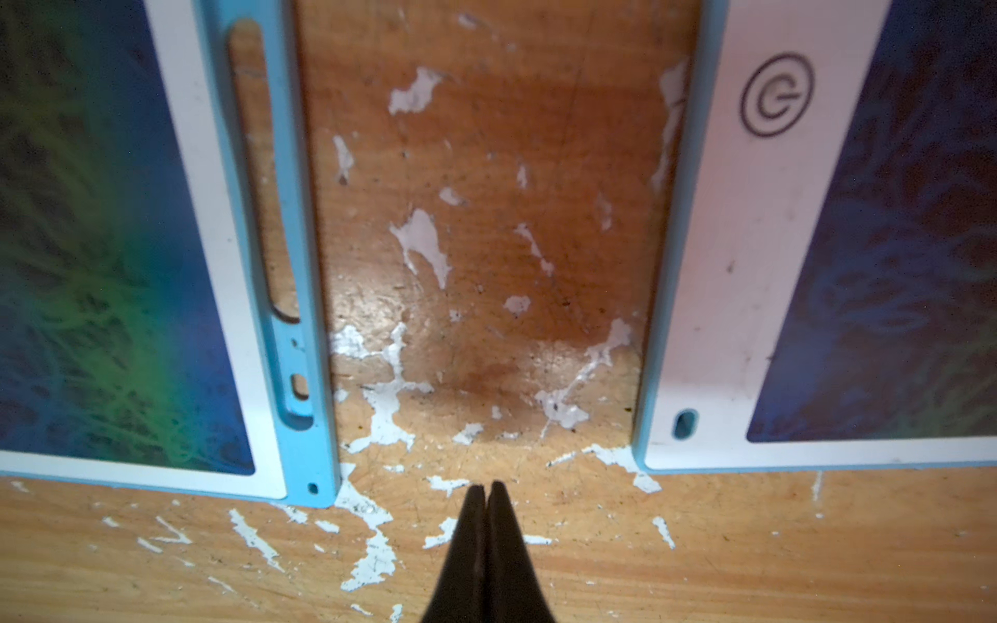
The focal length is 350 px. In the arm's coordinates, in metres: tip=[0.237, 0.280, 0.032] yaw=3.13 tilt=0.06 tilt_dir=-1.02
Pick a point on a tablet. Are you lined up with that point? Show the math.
Tablet: pixel (822, 347)
Spot straight below the gripper: (493, 455)
Gap right in the image ≈ 0.084 m
Gap up in the image ≈ 0.041 m
Image right, in the arm's axes = (cos(yaw), sin(yaw)) = (cos(3.13), sin(3.13)) = (-1.000, 0.012)
Image up, in the arm's axes = (-sin(yaw), cos(yaw)) = (-0.012, -1.000)
Move = gap right · image right + gap up · image up = 0.084 · (-1.000, 0.012) + 0.041 · (-0.012, -1.000) = (-0.084, -0.040) m
Target = tip + move = (0.237, 0.280) + (-0.084, -0.040) = (0.153, 0.240) m
Distance to move = √((-0.084)² + (-0.040)²) = 0.093 m
Lined up (within 0.02 m)? 0.093 ≥ 0.02, so no
